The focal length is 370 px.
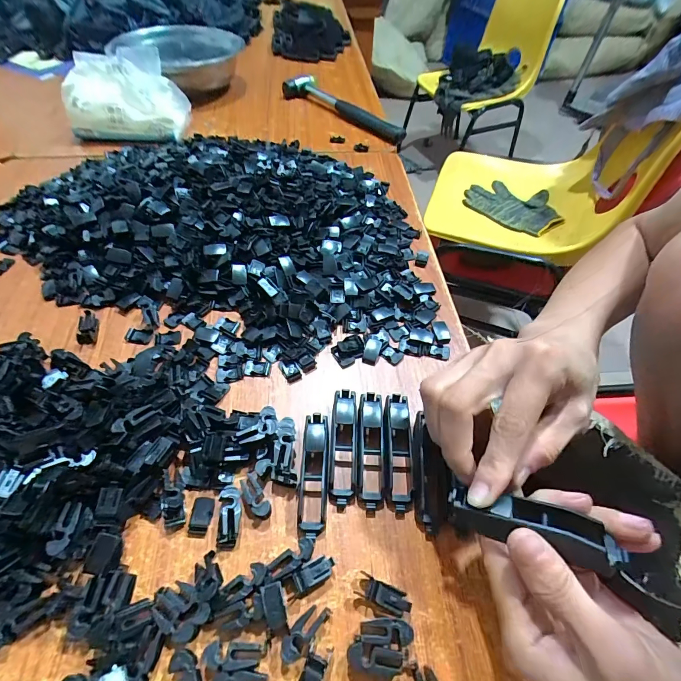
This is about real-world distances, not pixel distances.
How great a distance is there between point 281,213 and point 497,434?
0.931 feet

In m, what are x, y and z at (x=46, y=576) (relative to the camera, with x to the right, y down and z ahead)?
(-0.159, 0.128, 0.199)

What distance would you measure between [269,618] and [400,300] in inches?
9.57

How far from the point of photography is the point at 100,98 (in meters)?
0.456

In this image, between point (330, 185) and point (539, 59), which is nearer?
point (330, 185)

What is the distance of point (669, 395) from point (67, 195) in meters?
0.553

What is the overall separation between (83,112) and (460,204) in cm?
68.0

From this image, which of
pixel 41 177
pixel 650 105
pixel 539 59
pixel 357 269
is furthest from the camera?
pixel 539 59

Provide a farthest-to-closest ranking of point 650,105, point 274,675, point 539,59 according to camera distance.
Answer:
point 539,59
point 650,105
point 274,675

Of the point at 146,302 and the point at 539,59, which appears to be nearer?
the point at 146,302

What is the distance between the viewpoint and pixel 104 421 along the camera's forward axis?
23.4 centimetres

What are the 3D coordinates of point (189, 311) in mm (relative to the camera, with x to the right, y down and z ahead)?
(-130, -25, 315)

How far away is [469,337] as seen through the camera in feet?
1.221

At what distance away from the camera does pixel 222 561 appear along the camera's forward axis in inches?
8.29

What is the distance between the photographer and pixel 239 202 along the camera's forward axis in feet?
1.170

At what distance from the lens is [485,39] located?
5.589 ft

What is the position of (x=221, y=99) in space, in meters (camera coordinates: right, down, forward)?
(-0.190, -0.386, 0.585)

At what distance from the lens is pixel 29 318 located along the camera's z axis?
31.3cm

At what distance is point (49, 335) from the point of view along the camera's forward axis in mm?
303

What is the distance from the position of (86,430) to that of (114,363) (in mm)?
65

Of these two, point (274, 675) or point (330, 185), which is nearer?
point (274, 675)

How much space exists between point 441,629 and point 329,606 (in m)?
0.060

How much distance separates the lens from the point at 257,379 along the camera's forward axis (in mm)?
282
